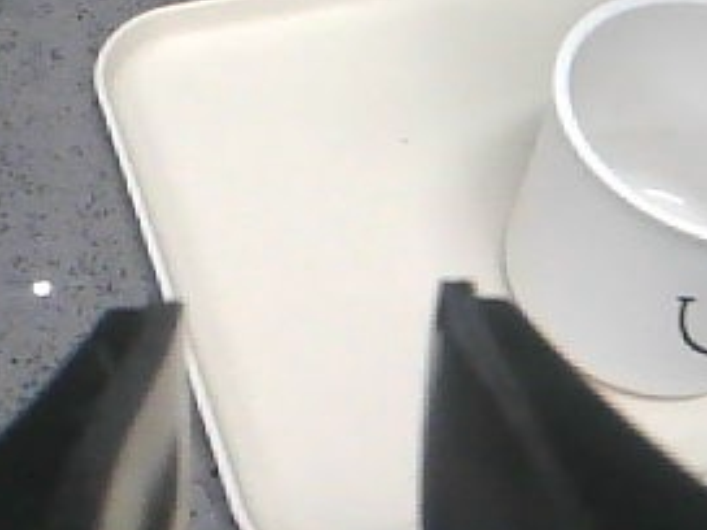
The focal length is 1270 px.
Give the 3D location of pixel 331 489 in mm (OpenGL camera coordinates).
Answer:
(-6, -61, -364)

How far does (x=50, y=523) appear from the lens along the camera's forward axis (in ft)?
0.264

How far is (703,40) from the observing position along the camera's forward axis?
1.226ft

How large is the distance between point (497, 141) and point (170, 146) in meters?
0.113

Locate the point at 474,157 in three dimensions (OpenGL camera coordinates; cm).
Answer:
(4.2, 3.7, -43.8)

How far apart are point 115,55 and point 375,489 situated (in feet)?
0.570

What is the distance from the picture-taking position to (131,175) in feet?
1.315

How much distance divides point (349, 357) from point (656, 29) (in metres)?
0.132

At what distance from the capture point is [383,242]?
0.413 metres

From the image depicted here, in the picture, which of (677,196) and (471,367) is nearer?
(471,367)

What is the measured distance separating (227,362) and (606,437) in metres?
0.294

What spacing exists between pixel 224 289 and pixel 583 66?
0.420 ft

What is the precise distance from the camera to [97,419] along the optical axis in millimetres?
96

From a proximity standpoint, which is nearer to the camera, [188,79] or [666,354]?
[666,354]

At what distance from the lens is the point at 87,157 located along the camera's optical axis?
1.379ft

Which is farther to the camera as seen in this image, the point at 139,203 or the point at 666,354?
the point at 139,203

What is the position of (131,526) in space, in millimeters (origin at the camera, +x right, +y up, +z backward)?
(-16, -18, -94)

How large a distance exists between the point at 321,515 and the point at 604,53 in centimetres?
15.2

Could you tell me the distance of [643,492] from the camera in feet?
0.282

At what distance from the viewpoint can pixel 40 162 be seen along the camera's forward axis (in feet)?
1.366

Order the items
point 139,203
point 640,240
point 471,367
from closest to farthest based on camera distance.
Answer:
point 471,367 < point 640,240 < point 139,203

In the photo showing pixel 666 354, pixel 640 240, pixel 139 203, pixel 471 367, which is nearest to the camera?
pixel 471 367

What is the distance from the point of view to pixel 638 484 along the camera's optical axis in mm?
87
